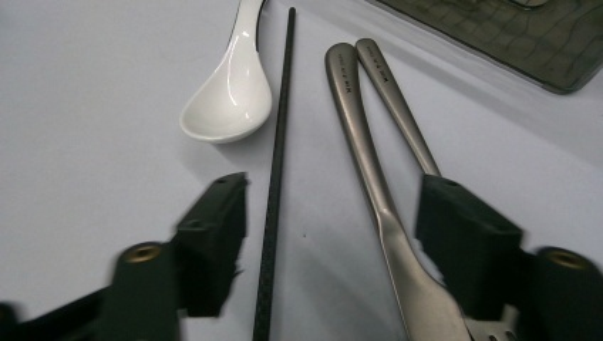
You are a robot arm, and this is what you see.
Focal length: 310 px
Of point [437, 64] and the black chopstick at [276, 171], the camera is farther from point [437, 64].
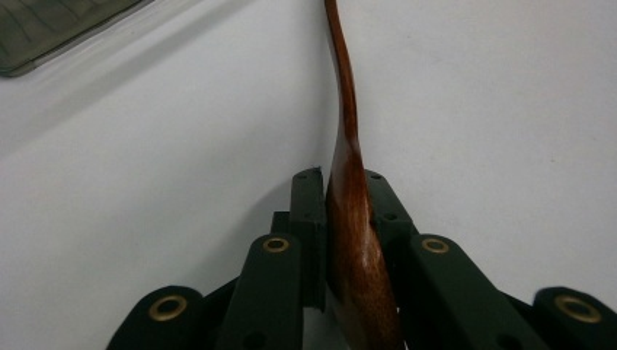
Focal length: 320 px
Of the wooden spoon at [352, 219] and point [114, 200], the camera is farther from point [114, 200].
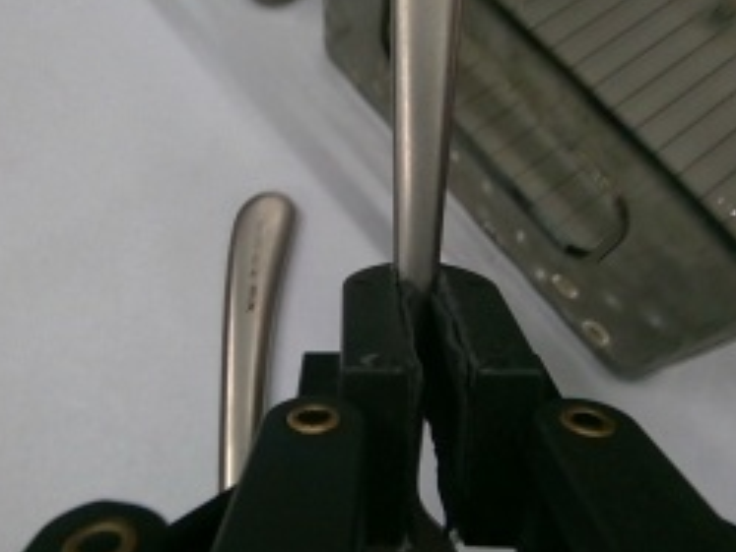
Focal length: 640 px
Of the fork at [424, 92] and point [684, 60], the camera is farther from point [684, 60].
